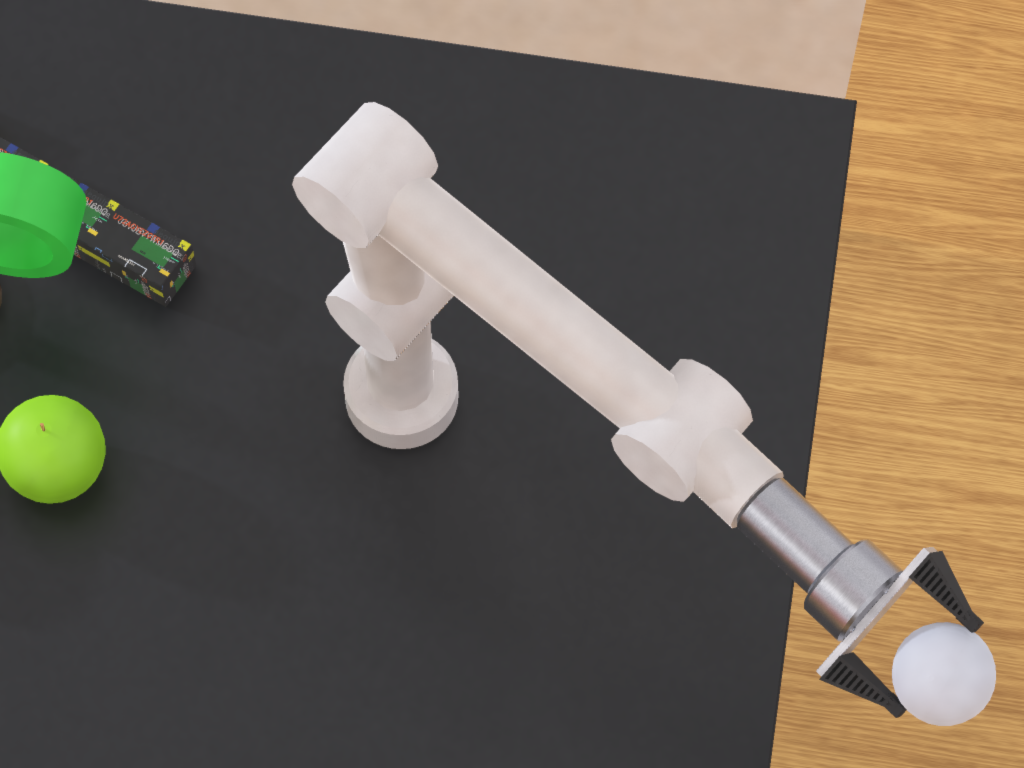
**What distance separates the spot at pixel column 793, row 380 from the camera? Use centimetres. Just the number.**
225

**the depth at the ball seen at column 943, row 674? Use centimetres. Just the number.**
188

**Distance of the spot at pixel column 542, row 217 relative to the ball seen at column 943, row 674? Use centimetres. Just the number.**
58

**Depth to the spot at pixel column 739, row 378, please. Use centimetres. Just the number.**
225

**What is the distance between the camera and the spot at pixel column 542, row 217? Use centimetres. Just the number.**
230

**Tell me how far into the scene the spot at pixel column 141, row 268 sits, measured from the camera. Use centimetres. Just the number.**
224

